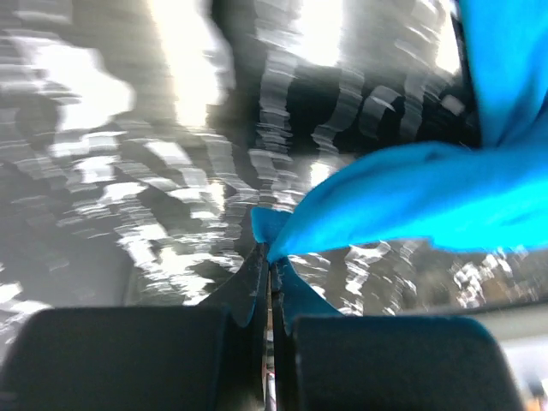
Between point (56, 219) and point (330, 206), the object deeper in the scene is point (56, 219).
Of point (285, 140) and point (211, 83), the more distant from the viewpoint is point (285, 140).
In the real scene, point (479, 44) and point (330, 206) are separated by 96mm, point to point.
